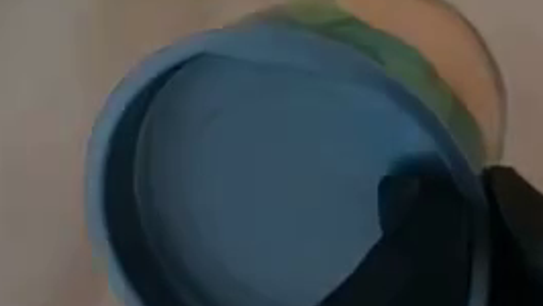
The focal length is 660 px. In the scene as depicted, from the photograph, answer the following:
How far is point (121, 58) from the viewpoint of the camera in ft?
0.809

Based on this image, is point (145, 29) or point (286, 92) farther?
point (145, 29)

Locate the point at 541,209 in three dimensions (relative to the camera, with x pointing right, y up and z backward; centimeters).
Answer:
(3.6, -0.8, -8.4)

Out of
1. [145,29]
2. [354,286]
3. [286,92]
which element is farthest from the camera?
[145,29]

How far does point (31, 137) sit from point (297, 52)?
0.601 feet

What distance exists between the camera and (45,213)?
0.260 metres

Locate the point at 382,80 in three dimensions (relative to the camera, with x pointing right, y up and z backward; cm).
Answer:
(1.6, 1.1, -9.5)

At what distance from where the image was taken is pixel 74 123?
254 mm

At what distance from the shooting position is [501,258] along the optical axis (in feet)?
0.267

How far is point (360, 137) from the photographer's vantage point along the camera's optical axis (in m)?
0.105

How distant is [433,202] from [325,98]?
0.086 feet

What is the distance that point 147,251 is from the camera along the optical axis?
122 millimetres

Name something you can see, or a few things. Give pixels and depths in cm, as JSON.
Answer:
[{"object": "can", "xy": [284, 178], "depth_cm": 11.2}]

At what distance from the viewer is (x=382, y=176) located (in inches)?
4.15

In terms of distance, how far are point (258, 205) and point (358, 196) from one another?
0.017 meters

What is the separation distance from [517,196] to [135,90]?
0.196ft

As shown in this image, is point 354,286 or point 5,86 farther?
point 5,86

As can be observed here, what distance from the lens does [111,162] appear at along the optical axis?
0.375 ft
